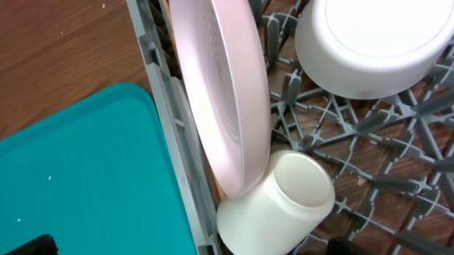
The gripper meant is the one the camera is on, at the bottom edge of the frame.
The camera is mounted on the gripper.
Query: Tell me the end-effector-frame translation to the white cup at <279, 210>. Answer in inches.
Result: Right 2.4 in, down 1.8 in, forward 3.3 in.
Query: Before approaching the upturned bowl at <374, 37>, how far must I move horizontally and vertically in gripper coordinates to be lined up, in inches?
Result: Right 5.3 in, up 2.4 in.
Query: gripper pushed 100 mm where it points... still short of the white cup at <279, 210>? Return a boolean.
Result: False
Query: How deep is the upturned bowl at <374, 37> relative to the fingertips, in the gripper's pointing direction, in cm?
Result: Approx. 14.9 cm.
